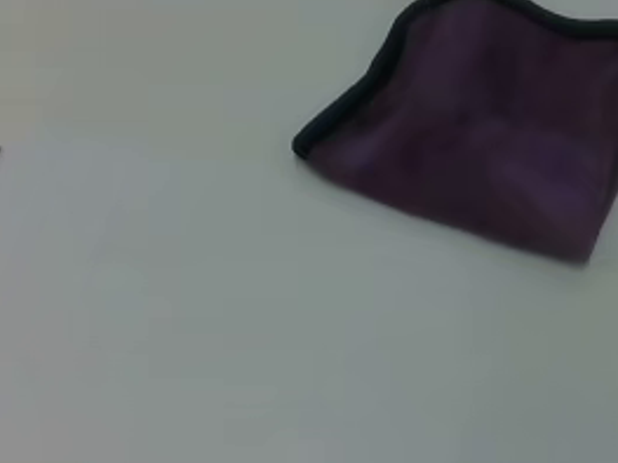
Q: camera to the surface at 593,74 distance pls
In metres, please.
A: 0.594 m.
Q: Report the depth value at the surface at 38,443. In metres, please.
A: 0.524 m.
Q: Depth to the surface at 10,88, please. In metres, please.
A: 0.618 m.
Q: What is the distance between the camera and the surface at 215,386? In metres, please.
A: 0.534 m.
